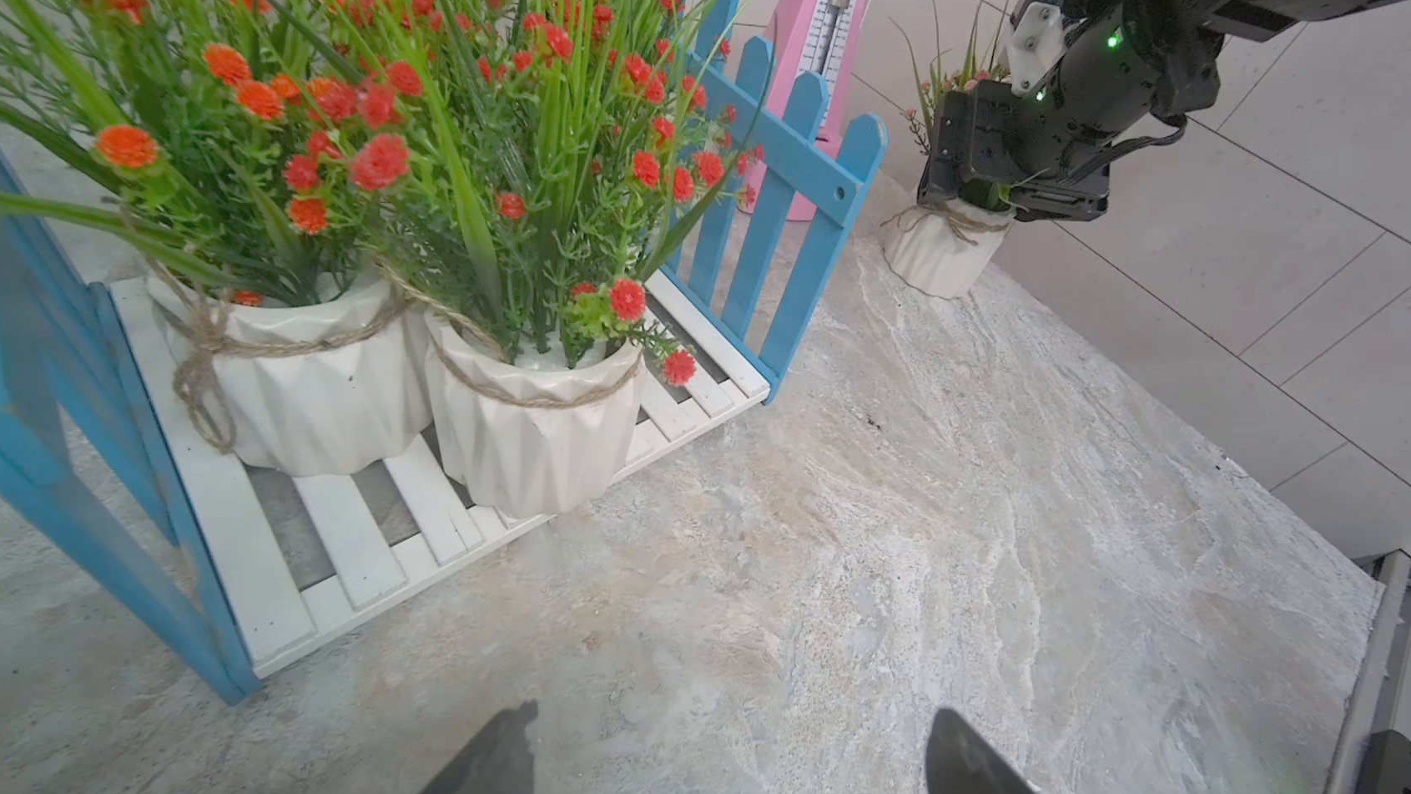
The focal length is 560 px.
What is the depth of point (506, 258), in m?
0.17
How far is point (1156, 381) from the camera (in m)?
0.54
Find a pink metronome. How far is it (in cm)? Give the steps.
Pixel: (815, 19)
Opposite edges: (768, 25), (856, 40)
Span in the image = √((856 − 768)² + (40 − 25)²) = 89 px
True span ≈ 7.0 cm
Distance = focal length × true span / span in the image = 560 × 7.0 / 89 = 44.0 cm
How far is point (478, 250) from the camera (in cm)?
15.7
